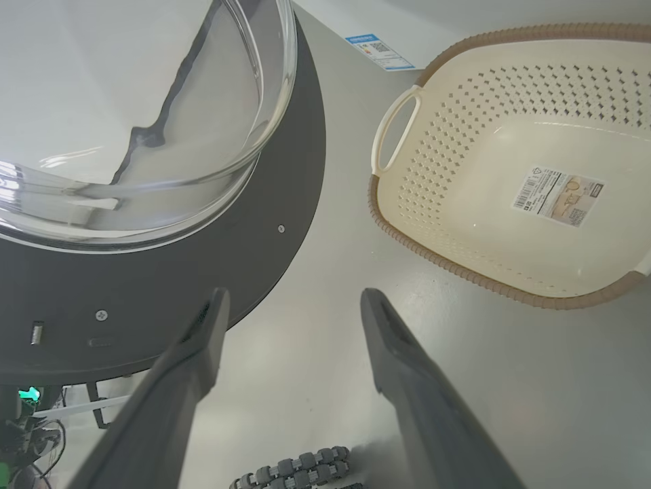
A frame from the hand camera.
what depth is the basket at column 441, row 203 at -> The camera is 50.4 cm from the basket at column 441, row 203.
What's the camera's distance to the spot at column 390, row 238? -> It's roughly 56.7 cm from the lens.
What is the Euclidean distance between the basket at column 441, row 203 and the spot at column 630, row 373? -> About 27.5 cm.
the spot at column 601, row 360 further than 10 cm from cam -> yes
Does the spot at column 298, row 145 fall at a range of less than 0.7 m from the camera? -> yes
